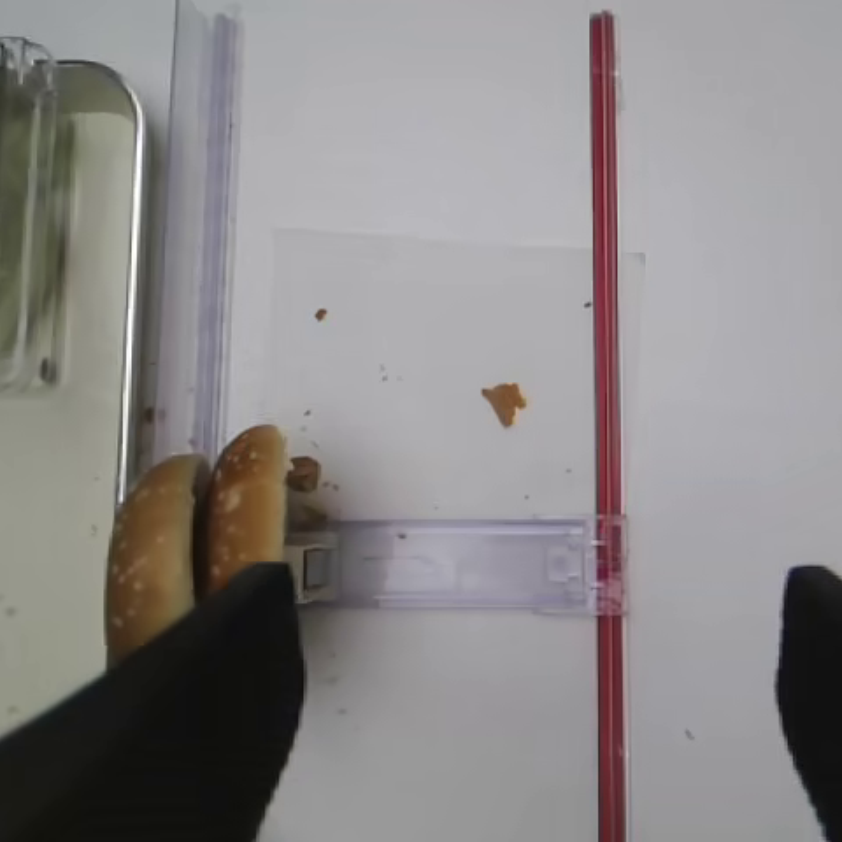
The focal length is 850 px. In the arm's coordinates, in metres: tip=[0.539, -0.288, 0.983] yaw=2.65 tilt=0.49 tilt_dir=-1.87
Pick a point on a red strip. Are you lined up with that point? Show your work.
Red strip: at (604, 162)
Spot straight below the gripper: (592, 533)
Offset right in the picture: about 0.005 m
Offset up in the picture: about 0.154 m
Picture right, in the arm's axes = (cos(yaw), sin(yaw)) = (cos(2.65), sin(2.65)) = (-0.882, 0.472)
Picture up, in the arm's axes = (-sin(yaw), cos(yaw)) = (-0.472, -0.882)
Move = offset right * picture right + offset up * picture up = 0.005 * (-0.882, 0.472) + 0.154 * (-0.472, -0.882) = (-0.077, -0.133) m
Target = tip + move = (0.539, -0.288) + (-0.077, -0.133) = (0.462, -0.421) m
Length of the move = sqrt((-0.077)^2 + (-0.133)^2) = 0.154 m
Lined up (within 0.02 m)? 0.154 >= 0.02, so no
